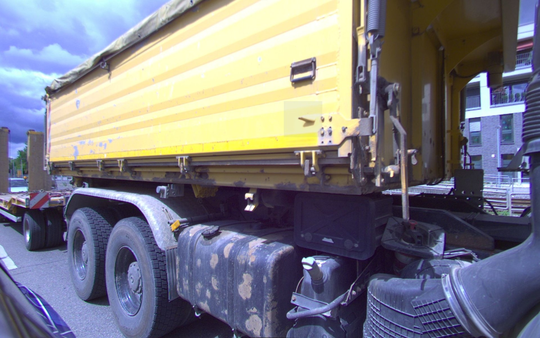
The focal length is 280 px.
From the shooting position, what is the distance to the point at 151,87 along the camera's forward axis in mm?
1896

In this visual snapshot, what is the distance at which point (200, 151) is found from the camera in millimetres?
1627

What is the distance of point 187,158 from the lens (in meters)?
1.92

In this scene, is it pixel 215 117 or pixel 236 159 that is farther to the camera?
pixel 215 117

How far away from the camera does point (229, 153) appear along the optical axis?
1572mm

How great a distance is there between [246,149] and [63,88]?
128 inches

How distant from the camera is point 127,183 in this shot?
3.30m

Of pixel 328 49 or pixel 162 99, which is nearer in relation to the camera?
pixel 328 49

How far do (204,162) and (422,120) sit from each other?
1109 mm

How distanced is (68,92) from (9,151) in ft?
39.9

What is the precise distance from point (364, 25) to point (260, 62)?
1.75ft

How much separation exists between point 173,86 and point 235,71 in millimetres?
375

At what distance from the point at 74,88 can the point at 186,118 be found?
2160mm

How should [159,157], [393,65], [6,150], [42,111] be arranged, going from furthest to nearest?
[6,150] > [42,111] > [159,157] > [393,65]

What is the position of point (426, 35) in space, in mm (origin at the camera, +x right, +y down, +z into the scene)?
(687, -552, 1199)

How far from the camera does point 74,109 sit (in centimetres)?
324

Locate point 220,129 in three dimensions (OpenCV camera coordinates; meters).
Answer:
(-0.31, -0.25, 1.89)

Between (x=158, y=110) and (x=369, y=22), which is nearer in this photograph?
(x=369, y=22)

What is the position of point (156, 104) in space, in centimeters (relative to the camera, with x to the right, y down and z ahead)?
(-67, -38, 172)

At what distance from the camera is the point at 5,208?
676 cm

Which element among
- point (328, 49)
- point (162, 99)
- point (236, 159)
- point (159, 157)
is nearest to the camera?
point (328, 49)

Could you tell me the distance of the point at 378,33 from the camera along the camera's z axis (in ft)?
3.36

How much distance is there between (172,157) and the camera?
2426 mm
